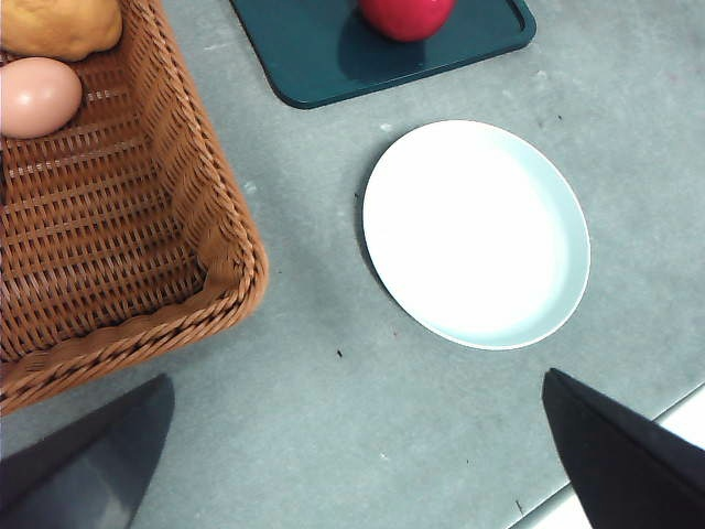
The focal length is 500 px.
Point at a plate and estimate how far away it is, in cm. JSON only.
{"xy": [478, 239], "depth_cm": 39.4}
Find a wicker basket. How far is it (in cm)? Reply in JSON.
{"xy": [133, 254], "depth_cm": 32.7}
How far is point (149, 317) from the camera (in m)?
0.30
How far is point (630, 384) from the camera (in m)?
0.39
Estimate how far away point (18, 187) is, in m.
0.32
